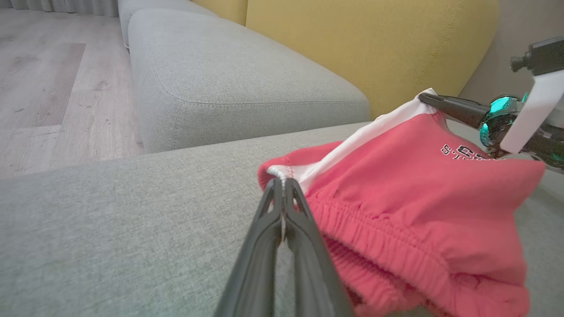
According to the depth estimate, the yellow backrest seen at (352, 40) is 69 cm from the camera.
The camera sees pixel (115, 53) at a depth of 139 cm.
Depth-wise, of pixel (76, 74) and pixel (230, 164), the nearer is pixel (230, 164).
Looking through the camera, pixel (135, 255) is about 11 cm away.
